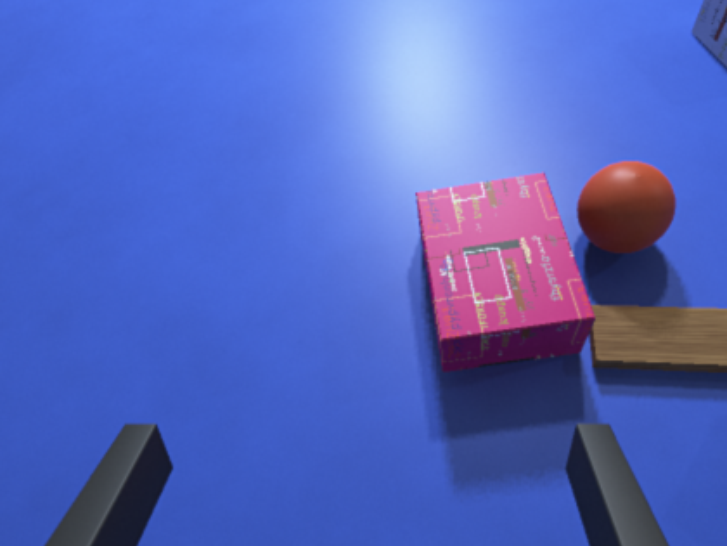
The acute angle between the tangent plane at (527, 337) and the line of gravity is 1 deg.
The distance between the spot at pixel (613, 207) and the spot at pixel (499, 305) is 2.8 inches.
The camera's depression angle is 54 deg.
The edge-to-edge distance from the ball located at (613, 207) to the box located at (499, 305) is 0.5 inches.
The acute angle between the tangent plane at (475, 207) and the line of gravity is 90 deg.
